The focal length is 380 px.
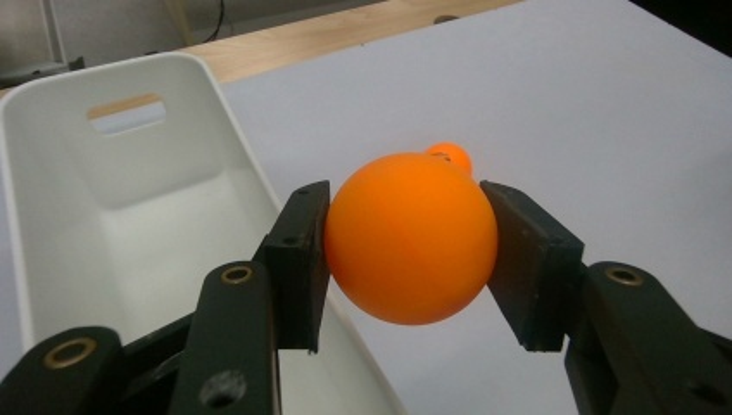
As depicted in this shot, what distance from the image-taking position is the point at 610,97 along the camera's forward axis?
38.5cm

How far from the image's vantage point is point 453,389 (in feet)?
0.70

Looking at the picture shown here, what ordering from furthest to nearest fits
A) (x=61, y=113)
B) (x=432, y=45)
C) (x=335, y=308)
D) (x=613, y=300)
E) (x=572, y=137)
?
1. (x=432, y=45)
2. (x=572, y=137)
3. (x=61, y=113)
4. (x=335, y=308)
5. (x=613, y=300)

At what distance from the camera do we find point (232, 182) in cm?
27.6

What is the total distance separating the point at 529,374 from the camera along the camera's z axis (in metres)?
0.22

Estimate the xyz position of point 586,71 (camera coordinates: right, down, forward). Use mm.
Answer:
(241, -149, 408)

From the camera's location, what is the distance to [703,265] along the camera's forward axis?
0.905ft

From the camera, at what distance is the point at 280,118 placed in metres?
0.33

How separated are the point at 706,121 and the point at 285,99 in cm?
41.7

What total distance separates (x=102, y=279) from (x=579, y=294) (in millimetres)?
250

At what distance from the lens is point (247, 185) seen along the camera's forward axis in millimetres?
271

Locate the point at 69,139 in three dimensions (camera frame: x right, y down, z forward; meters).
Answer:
(-0.173, -0.040, 0.217)

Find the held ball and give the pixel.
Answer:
[449, 154]

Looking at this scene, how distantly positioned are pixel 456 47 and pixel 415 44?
0.05 meters

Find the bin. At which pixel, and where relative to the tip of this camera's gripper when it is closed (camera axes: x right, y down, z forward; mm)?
(78, 215), offset (-187, 3, 117)

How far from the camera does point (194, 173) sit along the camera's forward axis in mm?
271

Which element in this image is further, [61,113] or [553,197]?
[553,197]

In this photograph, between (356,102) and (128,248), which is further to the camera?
(356,102)

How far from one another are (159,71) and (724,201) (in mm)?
439
